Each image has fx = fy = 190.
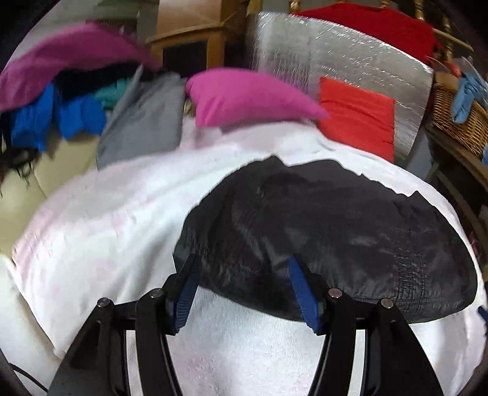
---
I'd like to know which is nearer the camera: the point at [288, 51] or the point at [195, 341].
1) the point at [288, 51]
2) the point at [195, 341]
2)
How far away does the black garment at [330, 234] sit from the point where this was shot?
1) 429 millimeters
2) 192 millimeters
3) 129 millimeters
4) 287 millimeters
2)
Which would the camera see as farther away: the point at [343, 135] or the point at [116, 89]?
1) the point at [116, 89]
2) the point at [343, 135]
2)
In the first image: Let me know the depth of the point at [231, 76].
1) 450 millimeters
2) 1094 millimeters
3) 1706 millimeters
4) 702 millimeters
1)
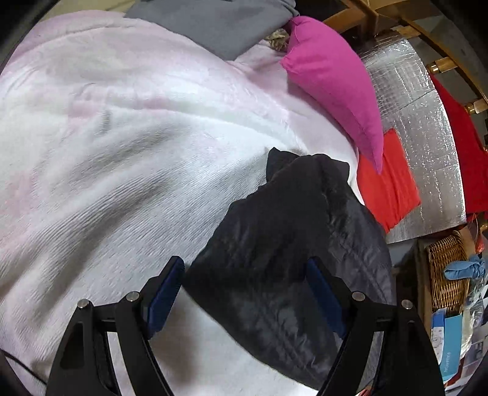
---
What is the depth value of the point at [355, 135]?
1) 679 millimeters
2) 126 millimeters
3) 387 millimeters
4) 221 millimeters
3)
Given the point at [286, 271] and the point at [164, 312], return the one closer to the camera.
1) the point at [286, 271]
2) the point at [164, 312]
2)
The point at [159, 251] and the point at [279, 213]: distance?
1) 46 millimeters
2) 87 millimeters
2)
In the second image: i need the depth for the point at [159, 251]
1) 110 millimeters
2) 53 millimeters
1)
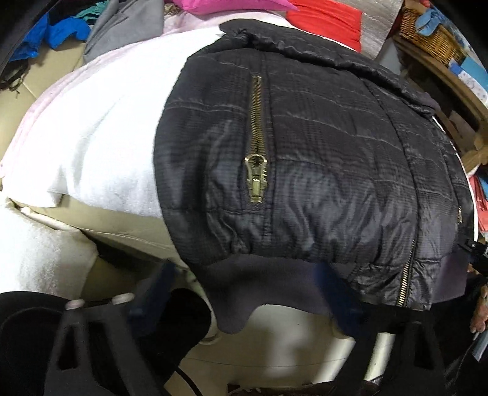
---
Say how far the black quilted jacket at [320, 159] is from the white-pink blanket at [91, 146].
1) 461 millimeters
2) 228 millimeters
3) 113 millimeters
2)
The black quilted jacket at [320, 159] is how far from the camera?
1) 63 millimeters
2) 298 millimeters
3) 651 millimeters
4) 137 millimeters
4)
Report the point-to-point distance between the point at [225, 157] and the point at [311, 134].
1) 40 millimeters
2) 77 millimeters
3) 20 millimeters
2)
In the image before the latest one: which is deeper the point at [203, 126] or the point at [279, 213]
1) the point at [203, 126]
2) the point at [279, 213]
1)
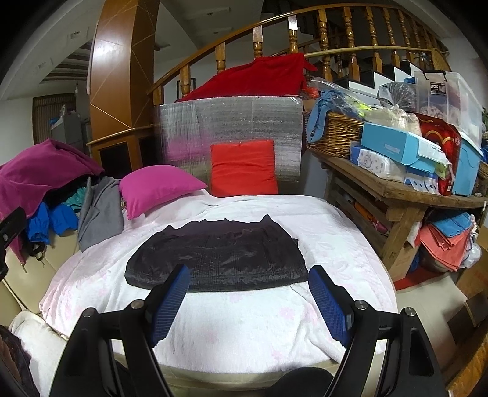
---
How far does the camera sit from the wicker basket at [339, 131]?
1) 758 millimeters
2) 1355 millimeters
1)
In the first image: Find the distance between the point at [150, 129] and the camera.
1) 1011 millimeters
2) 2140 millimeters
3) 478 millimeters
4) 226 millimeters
3)
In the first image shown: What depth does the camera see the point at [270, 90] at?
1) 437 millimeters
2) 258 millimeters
1)
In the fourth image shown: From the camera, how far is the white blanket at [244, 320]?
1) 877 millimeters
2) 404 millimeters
2)
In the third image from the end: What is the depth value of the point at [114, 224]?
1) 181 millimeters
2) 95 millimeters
2)
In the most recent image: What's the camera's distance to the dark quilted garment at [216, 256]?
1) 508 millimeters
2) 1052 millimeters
1)
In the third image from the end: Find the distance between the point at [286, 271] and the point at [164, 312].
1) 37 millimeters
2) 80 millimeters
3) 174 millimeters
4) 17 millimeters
2)
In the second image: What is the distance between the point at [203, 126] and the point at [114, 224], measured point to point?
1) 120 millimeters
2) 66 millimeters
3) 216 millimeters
1)
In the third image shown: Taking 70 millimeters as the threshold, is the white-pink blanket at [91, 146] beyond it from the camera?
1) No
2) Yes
2)
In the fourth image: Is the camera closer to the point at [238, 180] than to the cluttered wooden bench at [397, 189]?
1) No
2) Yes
1)
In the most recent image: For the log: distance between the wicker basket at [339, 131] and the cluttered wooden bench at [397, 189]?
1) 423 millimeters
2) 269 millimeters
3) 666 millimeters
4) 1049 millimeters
1)
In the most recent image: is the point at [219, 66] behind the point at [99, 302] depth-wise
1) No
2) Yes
2)
